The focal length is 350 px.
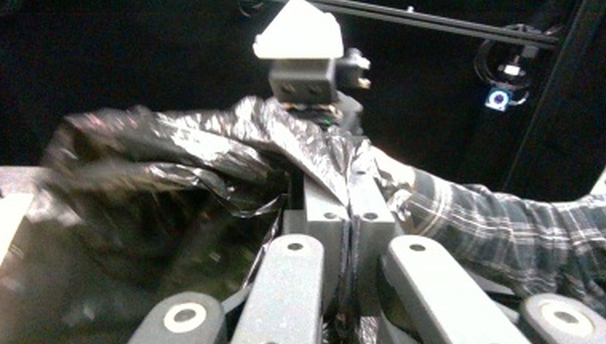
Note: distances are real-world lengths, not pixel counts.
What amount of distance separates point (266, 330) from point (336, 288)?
3.7 centimetres

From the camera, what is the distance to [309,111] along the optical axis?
25.2 cm

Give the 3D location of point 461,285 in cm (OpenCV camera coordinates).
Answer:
(2.8, 2.0, 6.1)

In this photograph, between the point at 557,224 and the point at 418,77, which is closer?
the point at 557,224

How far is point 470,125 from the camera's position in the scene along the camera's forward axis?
52.15 inches

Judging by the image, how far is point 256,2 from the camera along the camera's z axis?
46.06 inches

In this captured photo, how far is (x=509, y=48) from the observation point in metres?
1.17

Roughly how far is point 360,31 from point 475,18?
0.38 meters

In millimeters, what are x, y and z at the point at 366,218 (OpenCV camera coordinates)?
(16, 12, 88)

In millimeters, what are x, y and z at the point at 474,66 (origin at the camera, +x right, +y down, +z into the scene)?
(608, -376, 1221)

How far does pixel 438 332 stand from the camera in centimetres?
5.2

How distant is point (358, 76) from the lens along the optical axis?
9.21 inches

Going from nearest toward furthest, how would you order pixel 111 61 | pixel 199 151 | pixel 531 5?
pixel 199 151 < pixel 531 5 < pixel 111 61

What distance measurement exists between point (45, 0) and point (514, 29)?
160.0cm

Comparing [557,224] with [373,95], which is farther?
[373,95]

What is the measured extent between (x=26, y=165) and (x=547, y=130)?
2.08m

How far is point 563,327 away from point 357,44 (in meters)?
1.25

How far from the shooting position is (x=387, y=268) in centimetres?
7.5

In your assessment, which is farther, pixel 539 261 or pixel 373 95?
pixel 373 95

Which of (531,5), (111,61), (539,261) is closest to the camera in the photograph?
(539,261)

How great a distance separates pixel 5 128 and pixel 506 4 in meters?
1.97

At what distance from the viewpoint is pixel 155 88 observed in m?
1.34

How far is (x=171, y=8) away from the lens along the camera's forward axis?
120.0 centimetres
